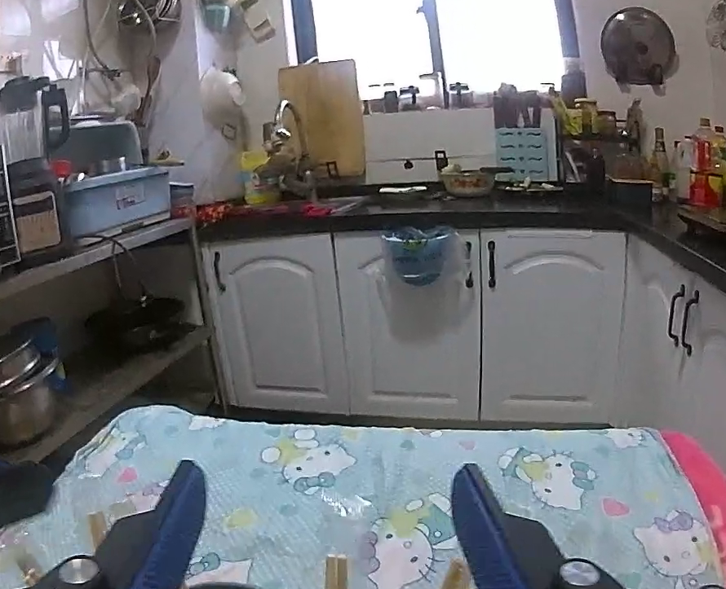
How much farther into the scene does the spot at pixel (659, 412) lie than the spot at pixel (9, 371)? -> 0.13 meters
